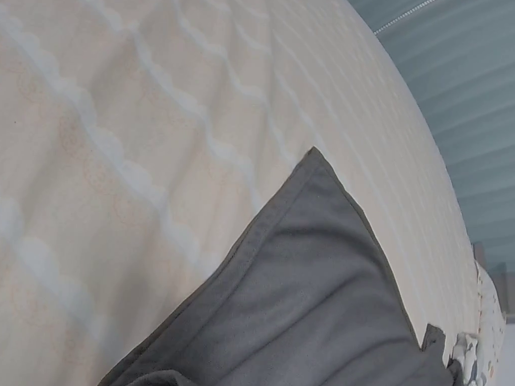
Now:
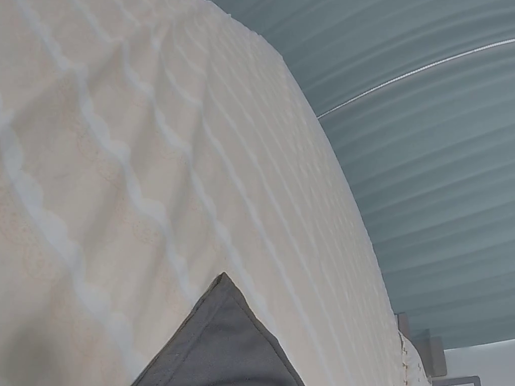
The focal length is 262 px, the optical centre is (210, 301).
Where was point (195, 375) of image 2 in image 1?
[301, 219]
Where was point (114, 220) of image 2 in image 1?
[226, 97]
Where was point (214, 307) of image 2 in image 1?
[310, 171]
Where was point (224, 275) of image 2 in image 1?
[314, 149]
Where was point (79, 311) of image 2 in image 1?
[212, 155]
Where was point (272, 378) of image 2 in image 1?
[359, 241]
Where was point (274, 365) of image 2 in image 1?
[361, 230]
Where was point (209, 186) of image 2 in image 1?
[289, 82]
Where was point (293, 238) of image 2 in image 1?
[367, 136]
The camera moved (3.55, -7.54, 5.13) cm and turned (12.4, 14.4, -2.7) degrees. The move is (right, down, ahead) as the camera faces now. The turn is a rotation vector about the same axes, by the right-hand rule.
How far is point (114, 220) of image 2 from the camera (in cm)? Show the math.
In image 1: (226, 97)
Lens distortion: too large to triangulate
Depth by eye ~ 17.2 cm
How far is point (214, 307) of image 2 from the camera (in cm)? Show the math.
In image 1: (310, 171)
Lens distortion: too large to triangulate
Depth by eye ~ 22.5 cm
